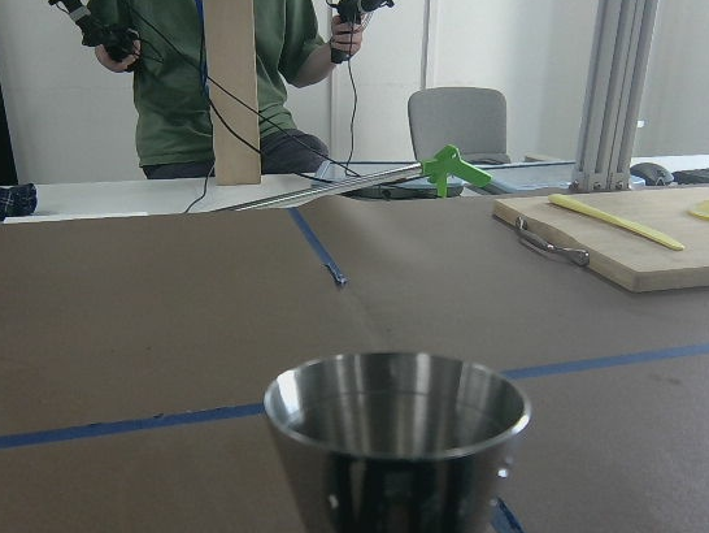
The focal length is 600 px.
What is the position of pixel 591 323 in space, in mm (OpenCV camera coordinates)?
(162, 39, 416)

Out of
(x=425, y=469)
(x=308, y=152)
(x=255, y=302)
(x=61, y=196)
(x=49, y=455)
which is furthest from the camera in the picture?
(x=308, y=152)

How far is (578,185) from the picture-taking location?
2.478ft

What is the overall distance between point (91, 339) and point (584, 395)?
30.0cm

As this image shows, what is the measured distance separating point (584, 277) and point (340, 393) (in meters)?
0.353

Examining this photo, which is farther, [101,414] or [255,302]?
[255,302]

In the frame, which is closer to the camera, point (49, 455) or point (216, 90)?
point (49, 455)

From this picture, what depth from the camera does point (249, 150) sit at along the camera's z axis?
1.244 meters

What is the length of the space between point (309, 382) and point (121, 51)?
1513 millimetres

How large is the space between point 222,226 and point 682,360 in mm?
432

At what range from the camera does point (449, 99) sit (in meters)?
2.206

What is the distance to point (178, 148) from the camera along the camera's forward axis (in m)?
1.506

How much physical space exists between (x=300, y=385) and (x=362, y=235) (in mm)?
409

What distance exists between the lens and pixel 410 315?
1.399 feet

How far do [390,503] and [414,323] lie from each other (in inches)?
10.51

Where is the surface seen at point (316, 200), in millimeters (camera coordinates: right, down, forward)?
(-46, -78, 719)

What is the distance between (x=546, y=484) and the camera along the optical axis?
0.862 feet

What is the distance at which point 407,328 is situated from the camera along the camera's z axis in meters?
0.406

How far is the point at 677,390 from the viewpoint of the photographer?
33.7 cm

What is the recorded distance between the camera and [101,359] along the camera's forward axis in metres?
0.360

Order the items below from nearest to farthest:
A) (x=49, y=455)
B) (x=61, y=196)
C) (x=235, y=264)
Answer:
(x=49, y=455) < (x=235, y=264) < (x=61, y=196)

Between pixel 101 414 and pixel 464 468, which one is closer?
pixel 464 468

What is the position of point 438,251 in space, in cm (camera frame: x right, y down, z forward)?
(7.7, -1.4, 55.5)
